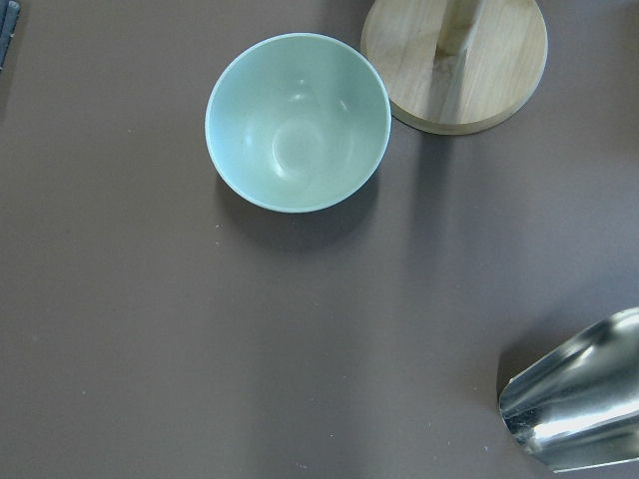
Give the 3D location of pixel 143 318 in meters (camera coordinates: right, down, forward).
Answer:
(-0.147, 0.067, 0.382)

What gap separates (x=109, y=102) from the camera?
1.346 feet

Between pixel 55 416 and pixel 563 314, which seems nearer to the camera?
pixel 563 314

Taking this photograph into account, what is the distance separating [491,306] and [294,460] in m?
0.194

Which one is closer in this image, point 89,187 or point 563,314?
point 563,314

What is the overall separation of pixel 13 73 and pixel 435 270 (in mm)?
418

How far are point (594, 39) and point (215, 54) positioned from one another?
0.320 metres

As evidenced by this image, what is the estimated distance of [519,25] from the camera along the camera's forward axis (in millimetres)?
375

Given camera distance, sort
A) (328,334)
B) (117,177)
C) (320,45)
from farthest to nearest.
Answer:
(117,177) → (328,334) → (320,45)

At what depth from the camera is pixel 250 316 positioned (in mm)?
374

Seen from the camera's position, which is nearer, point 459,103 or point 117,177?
point 459,103

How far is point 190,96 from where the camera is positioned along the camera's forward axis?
1.325 ft

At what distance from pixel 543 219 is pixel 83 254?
14.97 inches

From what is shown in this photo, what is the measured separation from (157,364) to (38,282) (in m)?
0.128

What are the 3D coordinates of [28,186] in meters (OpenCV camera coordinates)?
(-0.258, -0.046, 0.407)

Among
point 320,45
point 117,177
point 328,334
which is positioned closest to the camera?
point 320,45

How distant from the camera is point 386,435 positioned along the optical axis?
0.353 metres

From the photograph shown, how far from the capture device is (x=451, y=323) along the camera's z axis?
35.9 centimetres

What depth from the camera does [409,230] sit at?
371 mm

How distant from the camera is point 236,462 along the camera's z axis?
0.361 m

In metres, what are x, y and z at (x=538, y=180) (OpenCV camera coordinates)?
(0.173, -0.046, 0.367)

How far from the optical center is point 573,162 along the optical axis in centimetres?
36.6

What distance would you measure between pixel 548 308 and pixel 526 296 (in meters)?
0.018
